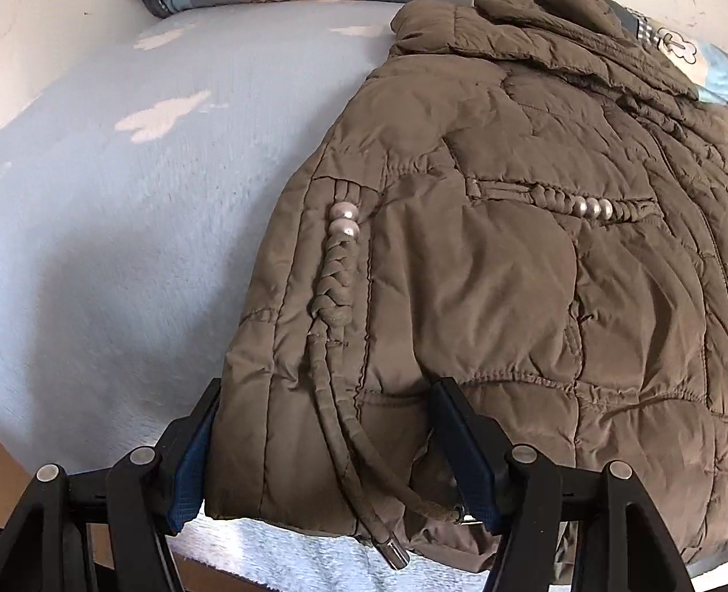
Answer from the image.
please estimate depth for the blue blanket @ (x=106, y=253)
0.172 meters
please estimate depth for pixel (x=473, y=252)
0.127 meters
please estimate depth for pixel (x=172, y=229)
0.180 meters
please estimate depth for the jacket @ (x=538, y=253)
0.130 meters
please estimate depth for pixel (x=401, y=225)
0.133 meters
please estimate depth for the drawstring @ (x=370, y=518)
0.086 meters
